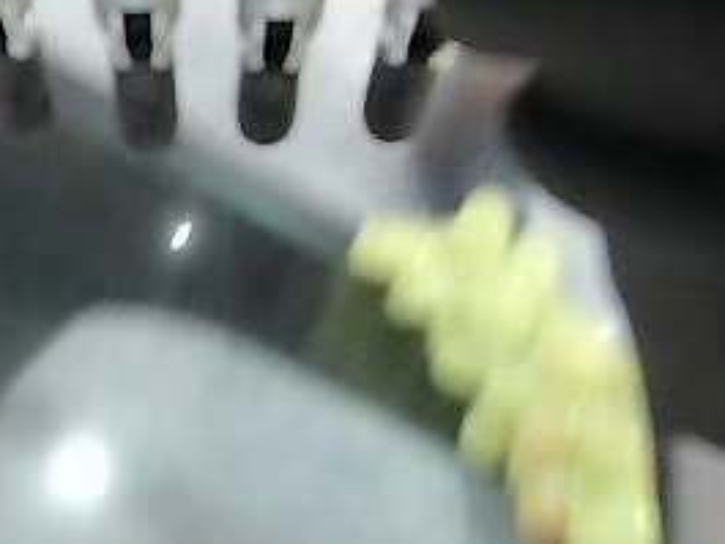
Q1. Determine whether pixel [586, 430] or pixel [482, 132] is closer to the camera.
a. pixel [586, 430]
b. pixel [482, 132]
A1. a

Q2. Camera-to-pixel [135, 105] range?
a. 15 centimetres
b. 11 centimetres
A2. a

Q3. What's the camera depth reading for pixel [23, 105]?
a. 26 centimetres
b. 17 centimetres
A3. b

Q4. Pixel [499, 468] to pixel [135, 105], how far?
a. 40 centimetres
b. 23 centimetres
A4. b

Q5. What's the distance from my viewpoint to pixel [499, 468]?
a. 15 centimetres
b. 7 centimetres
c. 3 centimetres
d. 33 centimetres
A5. d

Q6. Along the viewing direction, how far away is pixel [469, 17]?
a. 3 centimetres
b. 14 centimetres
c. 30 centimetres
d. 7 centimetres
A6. d

